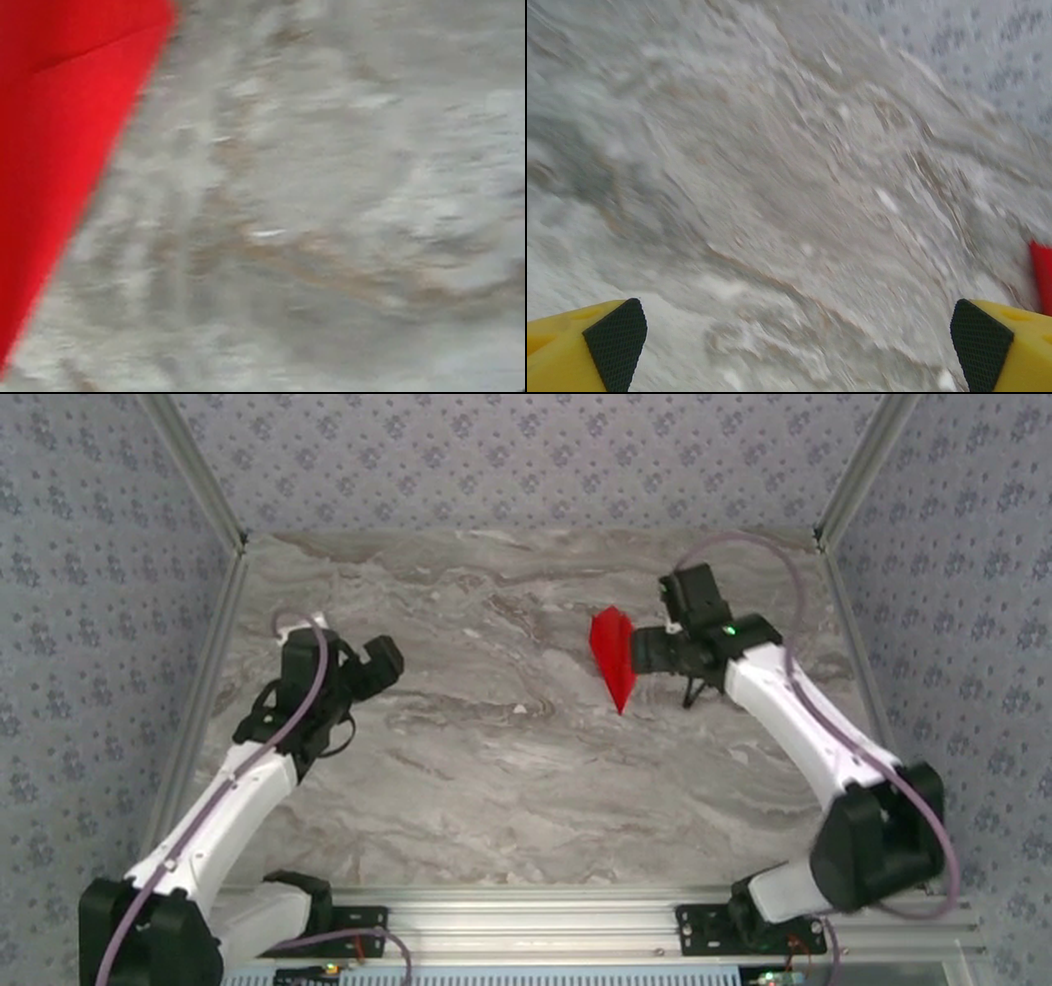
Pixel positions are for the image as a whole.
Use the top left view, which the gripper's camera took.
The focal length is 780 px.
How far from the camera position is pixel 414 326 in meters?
0.26

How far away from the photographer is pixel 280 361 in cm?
25.7

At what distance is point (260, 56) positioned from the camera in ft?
0.87

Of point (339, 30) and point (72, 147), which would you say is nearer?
point (72, 147)

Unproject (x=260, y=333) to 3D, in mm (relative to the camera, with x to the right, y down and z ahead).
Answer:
(-1, 44, 257)

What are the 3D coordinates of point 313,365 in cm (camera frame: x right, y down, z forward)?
(1.6, 5.4, 25.9)

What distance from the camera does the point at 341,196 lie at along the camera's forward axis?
0.867 feet

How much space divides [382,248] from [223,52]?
0.09 meters

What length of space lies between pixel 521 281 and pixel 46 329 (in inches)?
6.20

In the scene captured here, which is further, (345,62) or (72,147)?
(345,62)

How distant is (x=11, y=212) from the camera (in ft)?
0.79

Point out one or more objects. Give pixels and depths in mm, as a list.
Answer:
- paper plane (5, 39): 231 mm

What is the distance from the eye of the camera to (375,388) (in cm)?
26.0

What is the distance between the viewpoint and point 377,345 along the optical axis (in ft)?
0.86

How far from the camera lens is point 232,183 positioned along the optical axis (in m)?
0.26

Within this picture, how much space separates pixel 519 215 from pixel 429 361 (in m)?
0.06

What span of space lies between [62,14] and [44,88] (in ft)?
0.09
